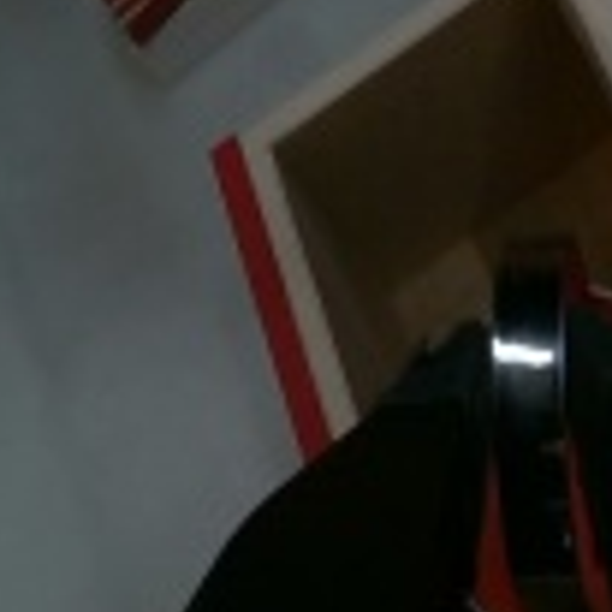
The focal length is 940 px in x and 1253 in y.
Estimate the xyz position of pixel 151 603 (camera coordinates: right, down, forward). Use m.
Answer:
(-0.040, 0.059, 0.265)

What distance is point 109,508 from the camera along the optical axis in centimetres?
27.6

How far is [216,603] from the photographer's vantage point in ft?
0.26

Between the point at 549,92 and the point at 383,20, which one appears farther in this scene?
the point at 383,20

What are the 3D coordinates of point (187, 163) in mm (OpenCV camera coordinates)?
(-35, -33, 294)

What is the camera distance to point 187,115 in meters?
0.30

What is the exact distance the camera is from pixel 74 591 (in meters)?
0.27

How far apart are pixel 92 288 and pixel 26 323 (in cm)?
2.2

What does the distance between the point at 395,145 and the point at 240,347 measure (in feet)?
0.29

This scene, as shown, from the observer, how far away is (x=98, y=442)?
282mm

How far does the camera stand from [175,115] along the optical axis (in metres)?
0.30

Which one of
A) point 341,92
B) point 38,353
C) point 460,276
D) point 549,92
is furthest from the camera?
point 38,353

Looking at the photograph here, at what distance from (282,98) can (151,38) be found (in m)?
0.04

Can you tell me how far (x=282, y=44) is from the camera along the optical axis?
0.29 meters

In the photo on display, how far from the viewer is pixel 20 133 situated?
0.32 metres

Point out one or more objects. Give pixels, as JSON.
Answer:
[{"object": "small dark-red hollow cookie cutter", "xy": [543, 561]}]

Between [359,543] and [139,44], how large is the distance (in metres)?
0.22

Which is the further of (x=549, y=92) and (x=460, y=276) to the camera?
(x=460, y=276)
